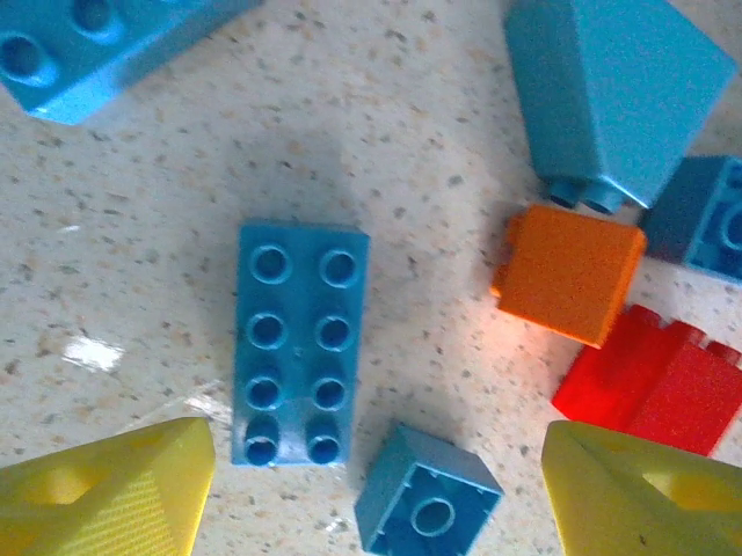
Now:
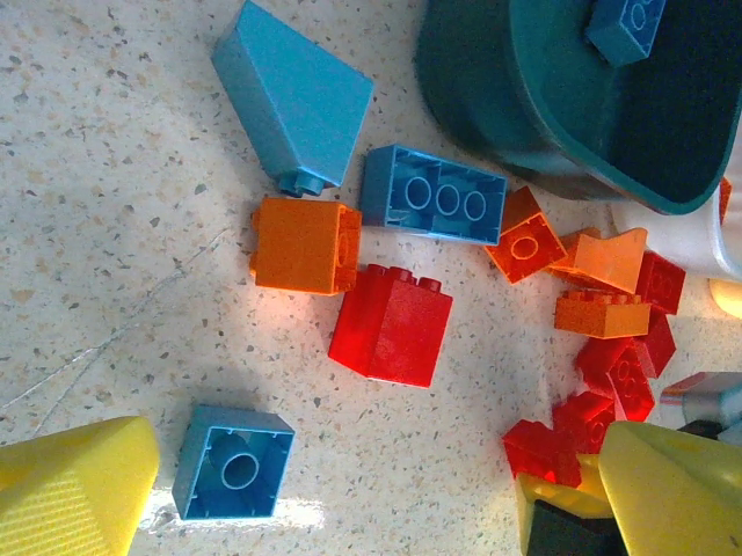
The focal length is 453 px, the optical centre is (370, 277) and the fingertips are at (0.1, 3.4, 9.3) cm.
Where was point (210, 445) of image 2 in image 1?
[409, 482]
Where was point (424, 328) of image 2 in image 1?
[706, 410]
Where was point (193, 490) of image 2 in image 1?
[381, 524]
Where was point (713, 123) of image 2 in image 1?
out of view
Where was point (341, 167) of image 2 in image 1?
[655, 181]
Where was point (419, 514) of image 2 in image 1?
out of view
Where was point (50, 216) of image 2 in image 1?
[299, 191]
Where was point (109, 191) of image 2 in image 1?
[360, 172]
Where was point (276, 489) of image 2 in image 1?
[466, 548]
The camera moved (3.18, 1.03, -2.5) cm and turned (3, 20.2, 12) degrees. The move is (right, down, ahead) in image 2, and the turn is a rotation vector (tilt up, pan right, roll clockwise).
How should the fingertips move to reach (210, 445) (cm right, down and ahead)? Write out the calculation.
Same point in image 1: (409, 482)
Lens distortion: small
Corrected for the turn = (409, 482) rotated by (-3, -20.2, -12) degrees = (294, 519)
Disparity in x = 294 - 210 = 84 px
Pixels from centre = 294 - 370 = -76 px
Depth = (focal length * move right - pixels from centre * move ahead) / disparity = (453 * 3.18 - (-76) * (-2.5)) / 84 = (1440.54 - 190) / 84 = 1250.54 / 84 = 14.9 cm
Right of the camera = (x - centre x) * depth / focal length = (210 - 370) * 14.9 / 453 = -5.3 cm
Down from the camera = (y - centre y) * depth / focal length = (445 - 277) * 14.9 / 453 = 5.5 cm
From the fingertips = (right, down, depth) - fingertips = (-5.3, 5.5, 14.9) - (0.1, 3.4, 9.3) = (-5.4, 2.1, 5.6) cm
Is that point where the fingertips would close? no
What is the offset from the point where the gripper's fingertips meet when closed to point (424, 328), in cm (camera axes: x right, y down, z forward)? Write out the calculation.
Same point in image 1: (706, 410)
Lens distortion: small
Corrected for the turn = (706, 410) rotated by (-3, -20.2, -12) degrees = (524, 364)
Disparity in x = 524 - 424 = 100 px
Pixels from centre = 524 - 370 = 154 px
Depth = (focal length * move right - pixels from centre * move ahead) / disparity = (453 * 3.18 - 154 * (-2.5)) / 100 = (1440.54 - (-385)) / 100 = 1825.54 / 100 = 18.3 cm
Right of the camera = (x - centre x) * depth / focal length = (424 - 370) * 18.3 / 453 = 2.2 cm
Down from the camera = (y - centre y) * depth / focal length = (328 - 277) * 18.3 / 453 = 2.1 cm
From the fingertips = (right, down, depth) - fingertips = (2.2, 2.1, 18.3) - (0.1, 3.4, 9.3) = (2.1, -1.3, 9.0) cm
Is that point where the fingertips would close? no
